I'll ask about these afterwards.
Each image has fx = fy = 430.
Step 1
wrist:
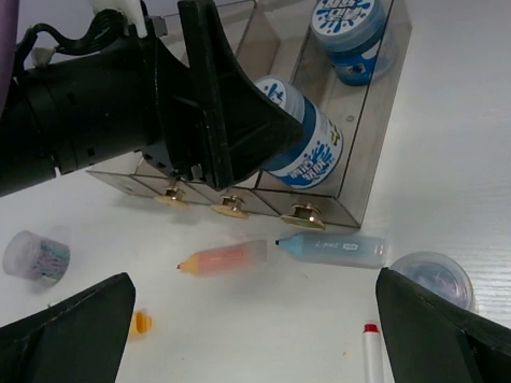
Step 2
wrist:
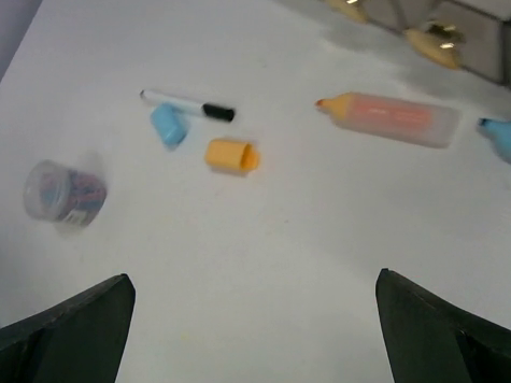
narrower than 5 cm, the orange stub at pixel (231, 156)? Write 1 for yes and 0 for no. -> 1
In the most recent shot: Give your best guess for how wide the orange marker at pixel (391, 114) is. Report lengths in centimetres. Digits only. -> 2.7
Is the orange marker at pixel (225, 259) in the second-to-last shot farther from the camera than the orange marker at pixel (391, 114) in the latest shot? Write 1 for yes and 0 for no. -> 1
